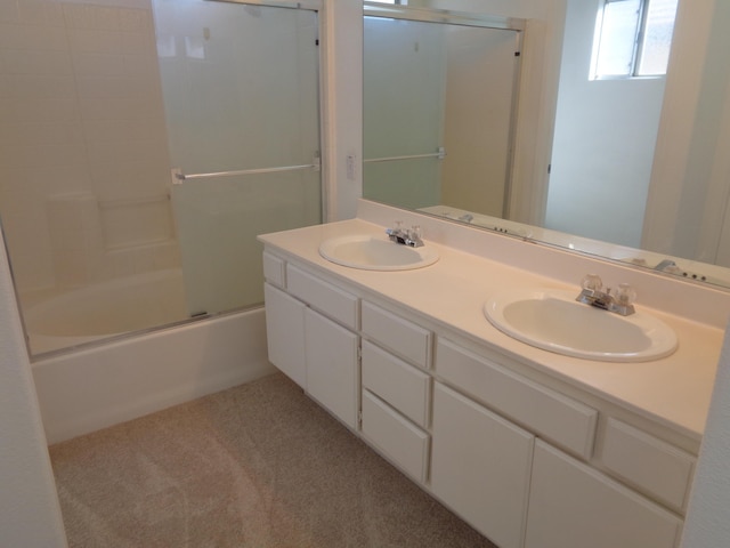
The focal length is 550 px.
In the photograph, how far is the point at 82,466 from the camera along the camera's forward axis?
6.97ft

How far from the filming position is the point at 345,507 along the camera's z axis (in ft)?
6.25

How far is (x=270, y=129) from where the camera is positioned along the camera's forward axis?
8.79 ft

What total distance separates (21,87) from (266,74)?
1188mm

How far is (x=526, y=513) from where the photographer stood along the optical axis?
138 cm

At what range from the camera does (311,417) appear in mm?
2430

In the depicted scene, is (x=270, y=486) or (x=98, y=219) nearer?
(x=270, y=486)

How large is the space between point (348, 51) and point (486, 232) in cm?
113

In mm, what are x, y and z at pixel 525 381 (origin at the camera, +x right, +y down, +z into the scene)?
(381, 256, 1303)

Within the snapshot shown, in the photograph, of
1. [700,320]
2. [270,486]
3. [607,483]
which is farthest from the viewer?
[270,486]

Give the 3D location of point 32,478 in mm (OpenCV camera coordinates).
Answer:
(-507, 312, 837)

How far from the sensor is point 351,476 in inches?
81.0

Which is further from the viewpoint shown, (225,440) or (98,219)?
(98,219)

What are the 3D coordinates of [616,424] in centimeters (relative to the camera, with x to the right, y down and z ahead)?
(52, 31, 113)

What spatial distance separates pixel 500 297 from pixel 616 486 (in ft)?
1.97

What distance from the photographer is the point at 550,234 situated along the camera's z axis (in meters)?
1.84

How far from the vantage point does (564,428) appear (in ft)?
4.04

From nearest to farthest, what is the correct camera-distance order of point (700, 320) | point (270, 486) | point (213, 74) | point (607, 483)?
point (607, 483), point (700, 320), point (270, 486), point (213, 74)

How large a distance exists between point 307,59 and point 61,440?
1.99 meters

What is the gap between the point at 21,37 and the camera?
2.60 meters

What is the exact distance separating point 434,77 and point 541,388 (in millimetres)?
1538

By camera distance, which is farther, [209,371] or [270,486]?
[209,371]

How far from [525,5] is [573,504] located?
157 centimetres
